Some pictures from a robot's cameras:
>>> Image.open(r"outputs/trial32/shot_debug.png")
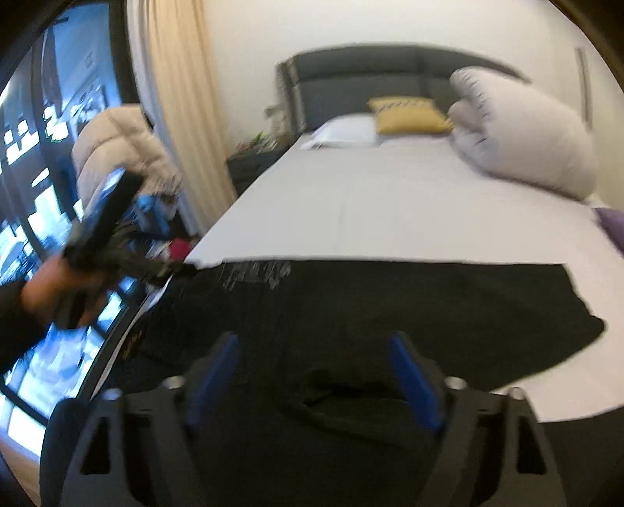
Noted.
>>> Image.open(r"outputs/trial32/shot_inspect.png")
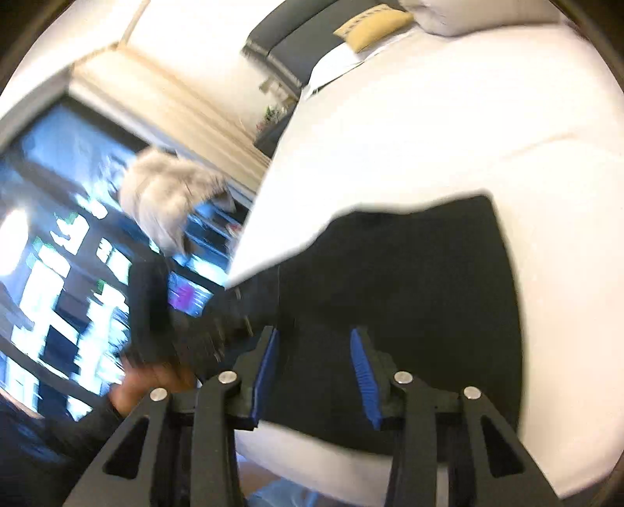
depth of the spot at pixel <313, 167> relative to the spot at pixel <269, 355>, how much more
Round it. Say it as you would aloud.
Forty centimetres.
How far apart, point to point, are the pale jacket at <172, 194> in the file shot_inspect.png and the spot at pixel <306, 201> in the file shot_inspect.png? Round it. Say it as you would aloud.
One hundred one centimetres.
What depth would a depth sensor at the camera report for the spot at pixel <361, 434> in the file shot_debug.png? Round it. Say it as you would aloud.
Eighteen centimetres.
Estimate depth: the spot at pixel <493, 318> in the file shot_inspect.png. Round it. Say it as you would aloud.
Thirteen centimetres.
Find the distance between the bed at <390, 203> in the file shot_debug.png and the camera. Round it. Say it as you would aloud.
Fifty-six centimetres.
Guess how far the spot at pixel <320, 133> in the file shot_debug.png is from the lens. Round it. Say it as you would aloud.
One hundred thirty centimetres.
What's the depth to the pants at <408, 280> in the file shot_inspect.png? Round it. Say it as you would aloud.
Nineteen centimetres.
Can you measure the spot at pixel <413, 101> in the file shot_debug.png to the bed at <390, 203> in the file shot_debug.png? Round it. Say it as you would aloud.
One hundred eleven centimetres.
